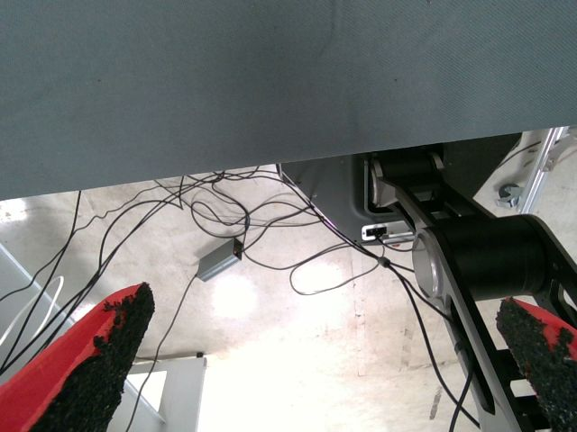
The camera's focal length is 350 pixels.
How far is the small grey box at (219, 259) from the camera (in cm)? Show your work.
Real size ≈ 22.0 cm
Edges: (197, 273), (242, 245)
Apparent size = sqrt((242 - 197)^2 + (273 - 245)^2) = 53 px
Distance = focal length * real size / apparent size = 350 * 22.0 / 53 = 145.3 cm
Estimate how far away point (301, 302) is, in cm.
172.8
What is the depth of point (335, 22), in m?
0.172
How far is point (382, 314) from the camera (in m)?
1.825
